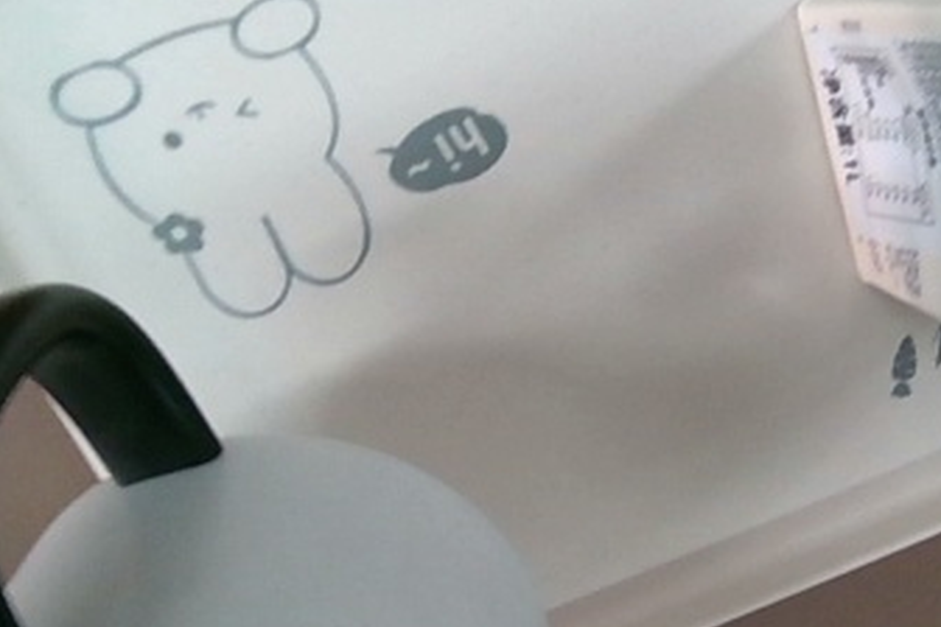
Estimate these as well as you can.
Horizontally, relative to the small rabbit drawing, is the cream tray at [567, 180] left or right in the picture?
right
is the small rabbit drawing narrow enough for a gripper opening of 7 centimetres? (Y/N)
Y
